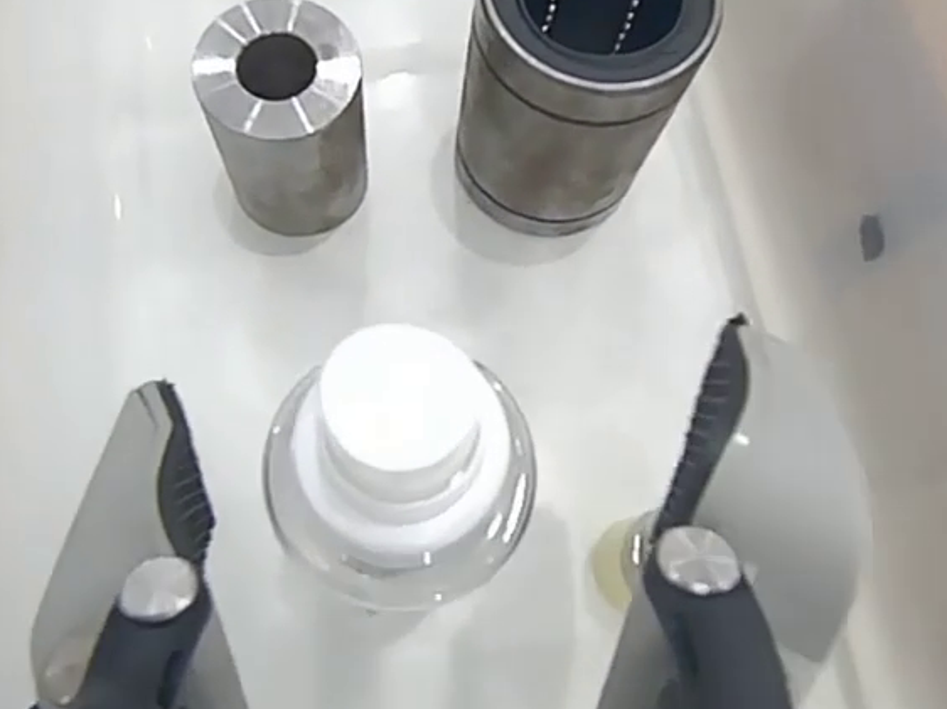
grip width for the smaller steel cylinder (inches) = 1.4
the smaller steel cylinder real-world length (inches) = 2.3
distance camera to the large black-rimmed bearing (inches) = 6.3
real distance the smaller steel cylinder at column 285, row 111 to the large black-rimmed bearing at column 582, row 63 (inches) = 2.5
